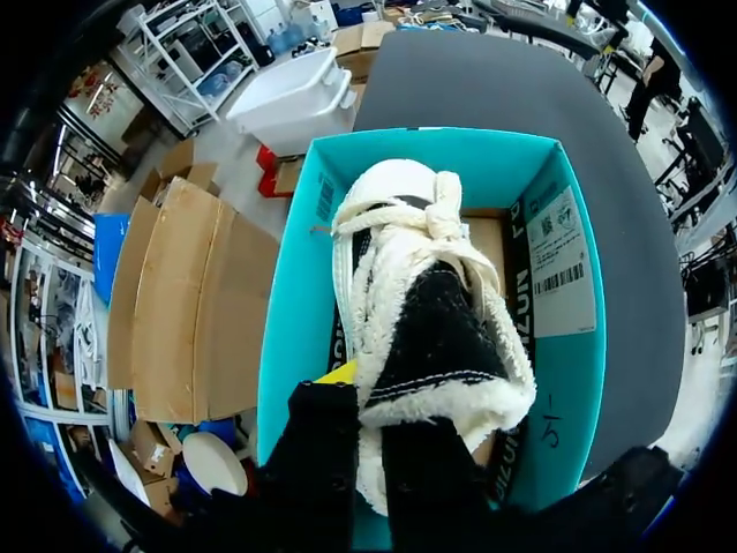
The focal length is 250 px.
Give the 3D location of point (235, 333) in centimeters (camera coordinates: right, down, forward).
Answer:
(-30.2, 13.0, 48.8)

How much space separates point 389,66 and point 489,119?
30.7 centimetres

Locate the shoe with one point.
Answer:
[433, 300]

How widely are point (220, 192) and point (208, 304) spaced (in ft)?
4.925

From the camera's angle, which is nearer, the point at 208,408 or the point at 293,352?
the point at 293,352

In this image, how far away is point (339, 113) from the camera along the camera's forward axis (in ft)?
2.281

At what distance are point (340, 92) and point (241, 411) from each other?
0.998m

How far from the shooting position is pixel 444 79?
38.0 centimetres

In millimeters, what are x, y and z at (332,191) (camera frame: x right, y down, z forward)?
(-33, -79, 214)

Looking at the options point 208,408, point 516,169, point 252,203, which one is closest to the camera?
point 516,169

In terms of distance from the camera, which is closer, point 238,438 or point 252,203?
point 238,438

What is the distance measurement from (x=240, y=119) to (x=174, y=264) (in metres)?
0.632

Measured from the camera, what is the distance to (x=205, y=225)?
1.328 ft

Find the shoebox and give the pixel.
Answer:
(294,335)

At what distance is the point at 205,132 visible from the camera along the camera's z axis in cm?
194.5

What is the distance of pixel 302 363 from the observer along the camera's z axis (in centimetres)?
17.6

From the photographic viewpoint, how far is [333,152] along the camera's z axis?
19.5 centimetres

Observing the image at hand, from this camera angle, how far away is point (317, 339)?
197 mm

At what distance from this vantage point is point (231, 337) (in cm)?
47.2
